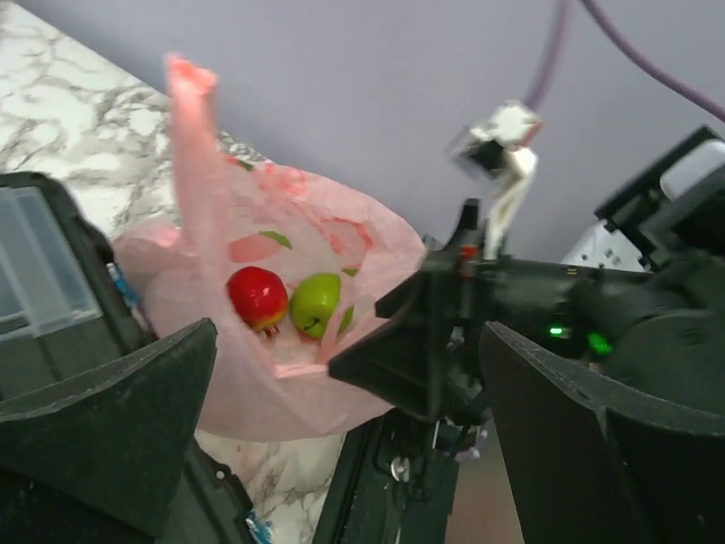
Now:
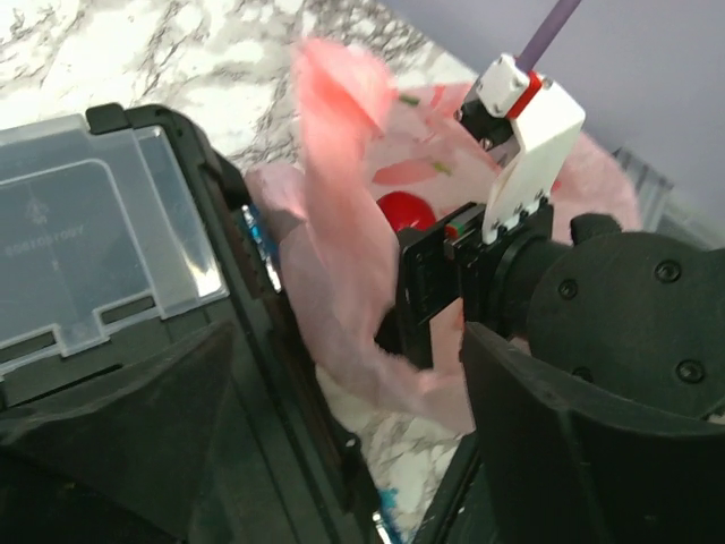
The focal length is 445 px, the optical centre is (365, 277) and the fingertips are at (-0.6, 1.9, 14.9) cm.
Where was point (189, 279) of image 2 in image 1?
[63, 302]
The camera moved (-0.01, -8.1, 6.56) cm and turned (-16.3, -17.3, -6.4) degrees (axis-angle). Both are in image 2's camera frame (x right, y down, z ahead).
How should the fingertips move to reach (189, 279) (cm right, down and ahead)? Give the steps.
Match in image 1: (63, 302)
Lens distortion: small
With the camera's turn undone = (63, 302) rotated by (16.3, 17.3, 6.4) degrees = (230, 155)
Disparity in y = 155 - 279 = -124 px
Pixels from centre = 155 - 277 = -122 px
Depth = (focal length · move down - pixels from centre · move ahead) / disparity = (445 · (-8.1) - (-122) · 6.56) / (-124) = (-3604.5 - (-800.32)) / (-124) = -2804.18 / (-124) = 22.6 cm
Right of the camera = (x - centre x) · depth / focal length = (189 - 365) · 22.6 / 445 = -8.9 cm
Down from the camera = (y - centre y) · depth / focal length = (279 - 277) · 22.6 / 445 = 0.1 cm
Offset = (right, down, depth) - fingertips = (-8.9, 0.1, 22.6) - (-0.6, 1.9, 14.9) = (-8.3, -1.8, 7.7) cm
Between the fingers? no
